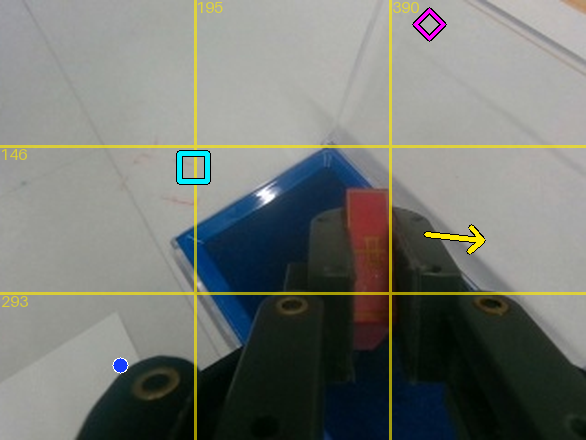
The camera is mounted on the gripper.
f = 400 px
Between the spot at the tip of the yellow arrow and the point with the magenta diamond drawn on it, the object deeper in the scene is the point with the magenta diamond drawn on it.
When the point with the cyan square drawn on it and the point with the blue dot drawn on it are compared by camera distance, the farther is the point with the cyan square drawn on it.
